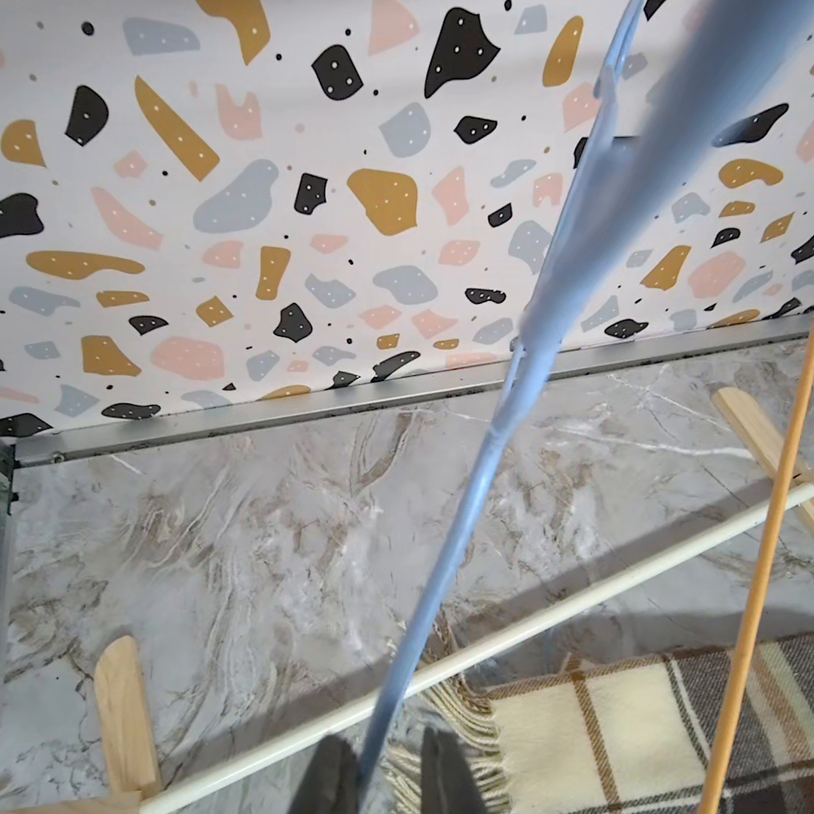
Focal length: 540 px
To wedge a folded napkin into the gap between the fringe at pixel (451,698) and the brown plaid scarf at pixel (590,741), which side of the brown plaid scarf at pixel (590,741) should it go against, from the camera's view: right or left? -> Left
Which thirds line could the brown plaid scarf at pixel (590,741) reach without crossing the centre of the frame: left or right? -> Right
